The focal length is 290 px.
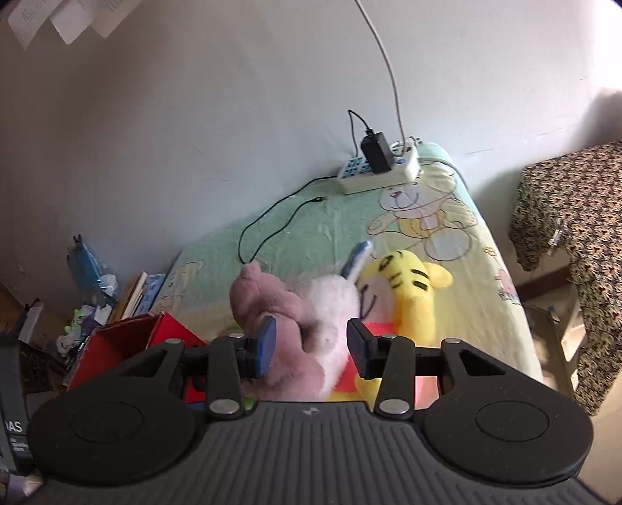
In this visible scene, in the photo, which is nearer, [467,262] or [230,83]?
[467,262]

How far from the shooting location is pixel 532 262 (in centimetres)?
70.1

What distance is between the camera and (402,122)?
57.1cm

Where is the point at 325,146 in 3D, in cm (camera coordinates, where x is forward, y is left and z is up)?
(63.3, -3.2, 24.1)

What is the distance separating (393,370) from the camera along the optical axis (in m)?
0.072

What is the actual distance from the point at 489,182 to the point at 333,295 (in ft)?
2.019

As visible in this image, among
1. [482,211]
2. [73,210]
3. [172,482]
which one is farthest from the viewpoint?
[73,210]

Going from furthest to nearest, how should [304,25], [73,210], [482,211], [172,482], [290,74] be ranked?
1. [73,210]
2. [482,211]
3. [290,74]
4. [304,25]
5. [172,482]

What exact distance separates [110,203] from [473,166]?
1070mm

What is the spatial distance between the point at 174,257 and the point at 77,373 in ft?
1.853

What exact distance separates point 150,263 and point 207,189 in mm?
431

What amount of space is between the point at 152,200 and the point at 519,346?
90.5cm

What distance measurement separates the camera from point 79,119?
571mm

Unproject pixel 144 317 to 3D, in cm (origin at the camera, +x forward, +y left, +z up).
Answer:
(38.2, 25.5, -10.0)

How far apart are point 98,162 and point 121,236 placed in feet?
0.971

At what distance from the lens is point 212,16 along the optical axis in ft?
1.406

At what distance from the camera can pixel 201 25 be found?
44.0 cm

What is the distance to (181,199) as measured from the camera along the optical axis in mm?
756

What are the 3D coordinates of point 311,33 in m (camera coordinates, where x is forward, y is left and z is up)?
(0.459, 0.001, 0.436)

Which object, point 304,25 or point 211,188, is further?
point 211,188

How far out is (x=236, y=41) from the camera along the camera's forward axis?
1.552 feet

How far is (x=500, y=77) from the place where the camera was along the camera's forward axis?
1.482 ft

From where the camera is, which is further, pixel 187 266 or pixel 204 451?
pixel 187 266
